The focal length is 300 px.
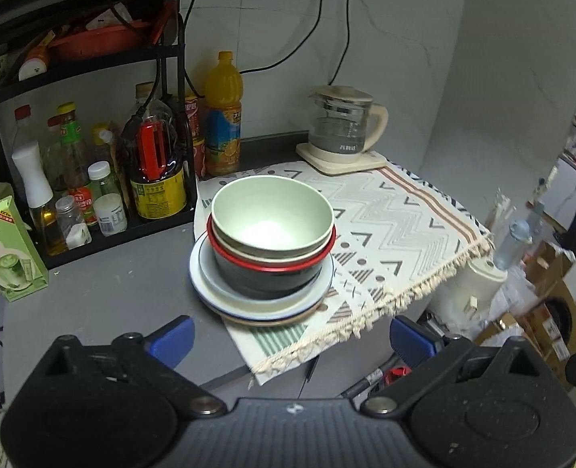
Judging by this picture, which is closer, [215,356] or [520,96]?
[215,356]

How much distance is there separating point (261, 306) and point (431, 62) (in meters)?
1.114

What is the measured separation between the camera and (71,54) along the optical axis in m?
0.290

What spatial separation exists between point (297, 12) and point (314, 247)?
0.607 m

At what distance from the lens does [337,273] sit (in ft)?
1.509

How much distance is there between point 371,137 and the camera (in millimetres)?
764

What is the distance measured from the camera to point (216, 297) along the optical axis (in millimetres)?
358

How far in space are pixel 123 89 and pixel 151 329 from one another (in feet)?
1.491

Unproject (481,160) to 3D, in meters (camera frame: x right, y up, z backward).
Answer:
(0.804, 0.316, -1.035)

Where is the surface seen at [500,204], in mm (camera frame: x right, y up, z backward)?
(736, 111, -846)

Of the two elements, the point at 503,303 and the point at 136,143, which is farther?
the point at 503,303

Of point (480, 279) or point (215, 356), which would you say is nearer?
point (215, 356)

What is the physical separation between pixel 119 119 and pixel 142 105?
0.199m

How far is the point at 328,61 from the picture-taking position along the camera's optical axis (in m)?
0.717

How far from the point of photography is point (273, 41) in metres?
0.607

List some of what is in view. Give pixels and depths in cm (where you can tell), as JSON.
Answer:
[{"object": "orange drink bottle", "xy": [222, 112], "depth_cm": 56.6}, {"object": "pale green bowl", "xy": [271, 217], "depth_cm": 41.1}, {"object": "glass kettle", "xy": [343, 133]}, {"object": "red-rimmed dark bowl", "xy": [272, 273], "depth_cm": 33.0}, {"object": "green carton", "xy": [5, 252]}]

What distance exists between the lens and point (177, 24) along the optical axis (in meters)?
0.346

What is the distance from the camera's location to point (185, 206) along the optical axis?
519 mm
